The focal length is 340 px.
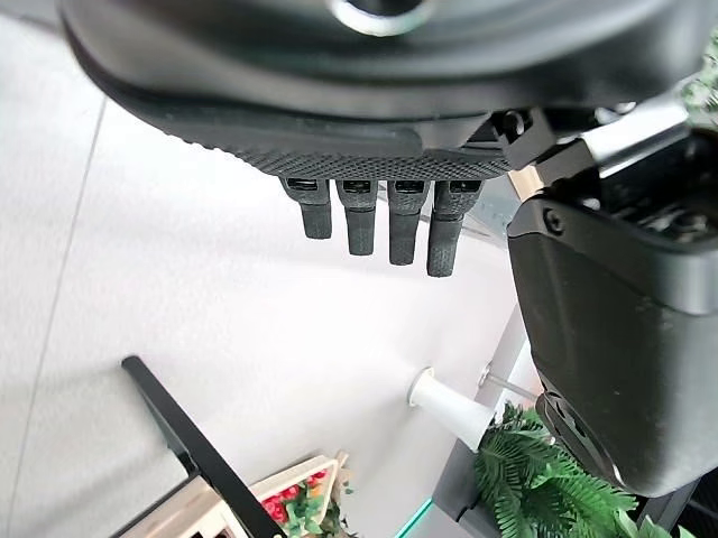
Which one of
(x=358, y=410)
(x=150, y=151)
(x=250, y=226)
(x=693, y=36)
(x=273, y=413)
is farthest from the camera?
(x=358, y=410)

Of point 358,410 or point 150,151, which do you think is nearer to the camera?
point 150,151

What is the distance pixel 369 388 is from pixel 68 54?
130.6cm

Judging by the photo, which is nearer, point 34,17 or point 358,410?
point 34,17

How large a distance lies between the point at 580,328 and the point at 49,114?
0.632 m

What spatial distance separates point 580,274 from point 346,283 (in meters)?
0.986

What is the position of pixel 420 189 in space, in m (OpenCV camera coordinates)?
(0.015, -0.032, 0.117)

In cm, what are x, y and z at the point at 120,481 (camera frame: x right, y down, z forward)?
(-53.4, 41.3, 70.6)

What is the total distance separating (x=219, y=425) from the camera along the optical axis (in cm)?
86.8

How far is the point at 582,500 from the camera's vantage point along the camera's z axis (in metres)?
1.245

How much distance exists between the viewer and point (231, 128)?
5.6cm

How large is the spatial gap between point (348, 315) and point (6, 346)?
30.37 inches

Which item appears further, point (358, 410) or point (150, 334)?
point (358, 410)

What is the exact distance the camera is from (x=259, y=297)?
0.812 m

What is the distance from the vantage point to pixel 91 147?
48.0 cm

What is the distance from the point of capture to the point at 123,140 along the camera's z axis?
1.657 ft

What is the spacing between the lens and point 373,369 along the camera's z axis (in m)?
1.395

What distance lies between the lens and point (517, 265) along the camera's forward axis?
0.081 meters

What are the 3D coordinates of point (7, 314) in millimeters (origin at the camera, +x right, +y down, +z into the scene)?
(-524, 45, 476)

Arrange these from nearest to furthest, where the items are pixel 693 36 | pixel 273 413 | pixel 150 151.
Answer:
pixel 693 36 < pixel 150 151 < pixel 273 413

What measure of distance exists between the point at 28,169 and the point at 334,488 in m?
1.246

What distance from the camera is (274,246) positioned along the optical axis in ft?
2.582

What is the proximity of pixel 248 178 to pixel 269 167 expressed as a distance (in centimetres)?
65.1
